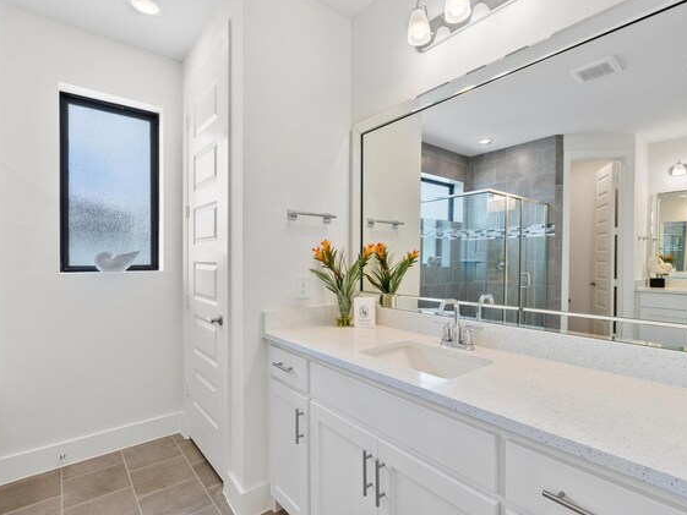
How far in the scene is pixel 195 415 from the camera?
2.41 meters

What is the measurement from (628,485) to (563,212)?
90cm

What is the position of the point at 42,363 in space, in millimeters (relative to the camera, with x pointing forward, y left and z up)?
(2200, 1716, -609)

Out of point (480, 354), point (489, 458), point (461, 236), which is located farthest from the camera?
point (461, 236)

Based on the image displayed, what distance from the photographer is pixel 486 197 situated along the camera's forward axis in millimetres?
1555

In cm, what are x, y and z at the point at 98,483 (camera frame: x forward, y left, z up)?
(207, 132, -122)

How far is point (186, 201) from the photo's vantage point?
8.35ft

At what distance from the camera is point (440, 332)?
170 cm

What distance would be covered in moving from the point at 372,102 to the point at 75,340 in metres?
2.24

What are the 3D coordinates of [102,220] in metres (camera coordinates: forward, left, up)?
(2.45, 1.54, 0.23)

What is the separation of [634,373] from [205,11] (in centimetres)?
259

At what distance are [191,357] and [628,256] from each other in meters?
2.41

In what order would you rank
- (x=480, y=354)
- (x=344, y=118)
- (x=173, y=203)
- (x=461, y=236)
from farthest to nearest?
(x=173, y=203) → (x=344, y=118) → (x=461, y=236) → (x=480, y=354)

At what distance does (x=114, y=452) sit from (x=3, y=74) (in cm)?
225

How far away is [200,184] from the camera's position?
7.50 ft

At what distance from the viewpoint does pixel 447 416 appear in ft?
3.26

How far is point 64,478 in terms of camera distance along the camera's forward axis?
212cm

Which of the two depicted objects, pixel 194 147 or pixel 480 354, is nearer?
pixel 480 354

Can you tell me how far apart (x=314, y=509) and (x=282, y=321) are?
812 mm

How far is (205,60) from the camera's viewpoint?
2.21 m

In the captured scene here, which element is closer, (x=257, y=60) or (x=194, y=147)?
(x=257, y=60)

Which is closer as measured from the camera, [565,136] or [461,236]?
[565,136]

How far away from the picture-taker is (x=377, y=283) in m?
2.04
